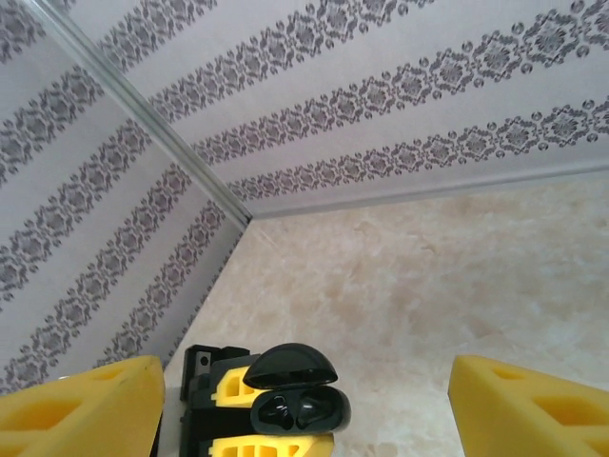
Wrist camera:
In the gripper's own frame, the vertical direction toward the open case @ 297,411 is down.
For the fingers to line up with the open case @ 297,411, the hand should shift 0.004 metres left.
